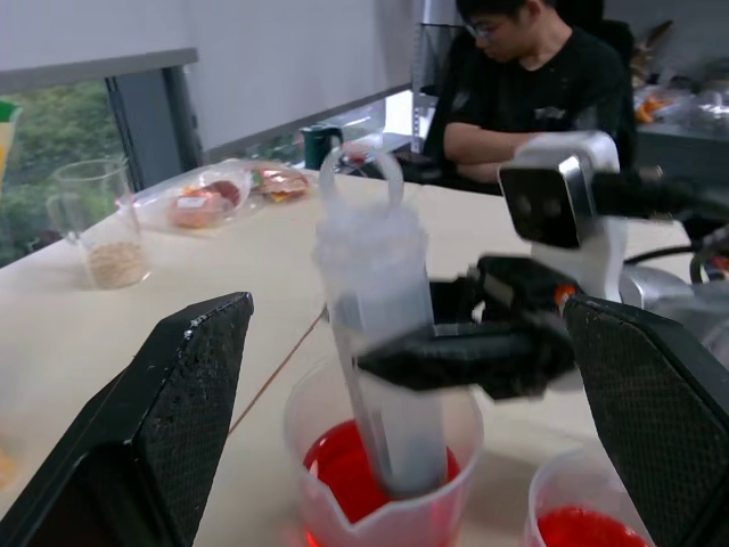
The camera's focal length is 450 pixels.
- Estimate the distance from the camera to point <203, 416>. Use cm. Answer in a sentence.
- Point <203, 416> lies at roughly 7.5 cm from the camera.
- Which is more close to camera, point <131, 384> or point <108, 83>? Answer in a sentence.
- Between point <131, 384> and point <108, 83>, the lens is nearest to point <131, 384>.
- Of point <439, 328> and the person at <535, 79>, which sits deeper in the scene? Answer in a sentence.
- Between the person at <535, 79> and point <439, 328>, the one that lies farther from the camera is the person at <535, 79>.
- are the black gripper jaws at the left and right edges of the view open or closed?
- wide open
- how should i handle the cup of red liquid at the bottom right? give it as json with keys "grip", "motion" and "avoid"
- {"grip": "gently around the sides", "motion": "slow and level", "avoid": "tilting or squeezing it, since the liquid could spill"}
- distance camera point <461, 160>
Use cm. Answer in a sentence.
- The camera's distance to point <461, 160> comes out to 117.6 cm.
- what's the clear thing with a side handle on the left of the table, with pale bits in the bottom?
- a clear pitcher
